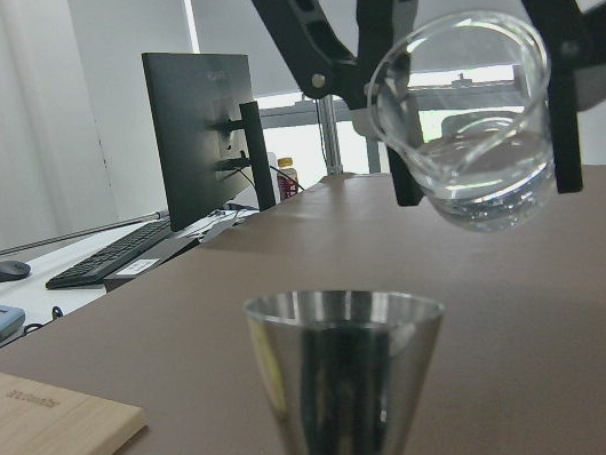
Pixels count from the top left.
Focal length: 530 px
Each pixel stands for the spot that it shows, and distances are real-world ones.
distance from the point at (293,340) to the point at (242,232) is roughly 92.1 centimeters
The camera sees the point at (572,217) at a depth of 82.9 centimeters.
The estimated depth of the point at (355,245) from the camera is 85.5 centimeters.
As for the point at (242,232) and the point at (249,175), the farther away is the point at (249,175).
